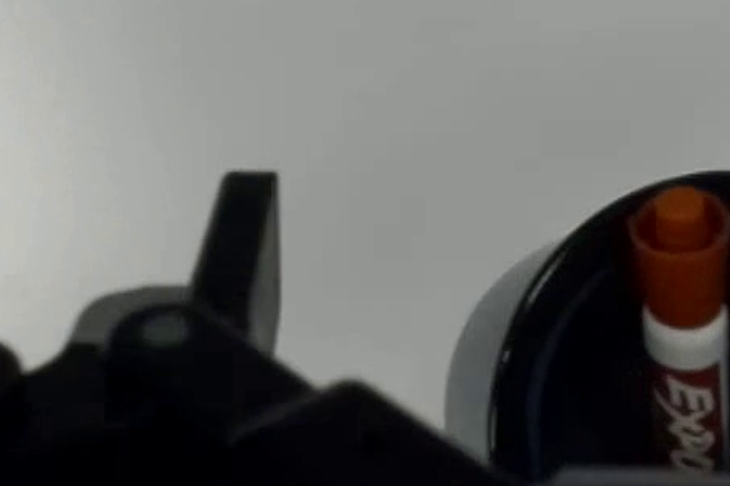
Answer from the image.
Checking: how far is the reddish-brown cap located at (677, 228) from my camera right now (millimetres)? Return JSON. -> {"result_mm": 219}
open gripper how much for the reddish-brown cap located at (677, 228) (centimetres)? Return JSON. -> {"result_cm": 1.7}
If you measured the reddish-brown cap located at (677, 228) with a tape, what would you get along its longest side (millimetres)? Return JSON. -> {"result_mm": 27}
